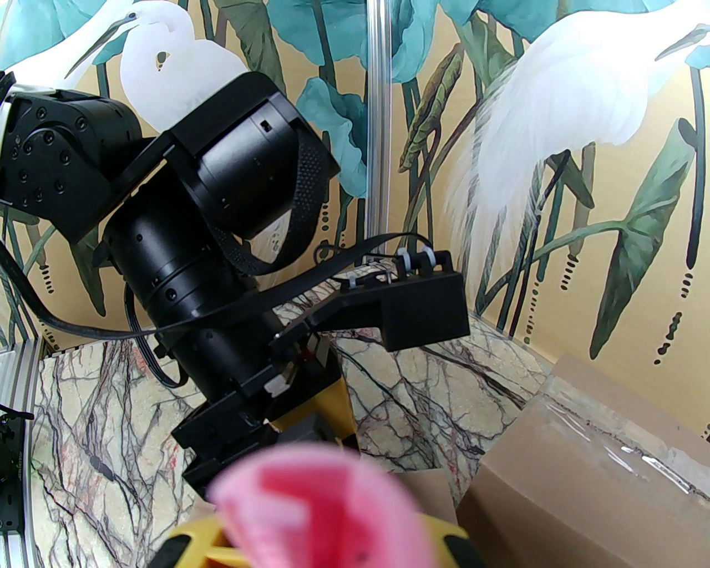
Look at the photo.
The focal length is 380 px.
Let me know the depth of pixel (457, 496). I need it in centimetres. Close to 30.7 centimetres.
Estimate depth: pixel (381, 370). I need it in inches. Roughly 19.0 inches.
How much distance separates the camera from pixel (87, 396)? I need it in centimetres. Pixel (87, 396) sits about 42.5 centimetres away.
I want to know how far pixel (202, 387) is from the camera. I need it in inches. Estimated at 6.5 inches.
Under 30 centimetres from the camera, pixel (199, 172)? yep
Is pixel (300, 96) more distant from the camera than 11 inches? yep
